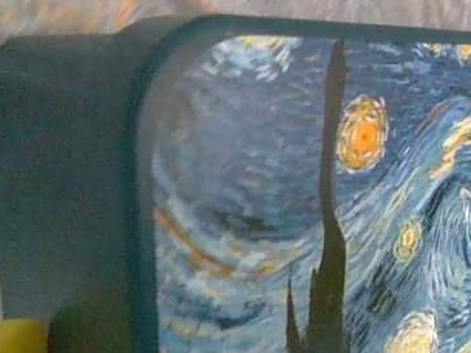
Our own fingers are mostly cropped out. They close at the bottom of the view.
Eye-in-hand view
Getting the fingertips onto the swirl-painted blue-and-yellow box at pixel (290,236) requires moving 0.000 meters to the right, 0.027 meters up and 0.003 meters back.
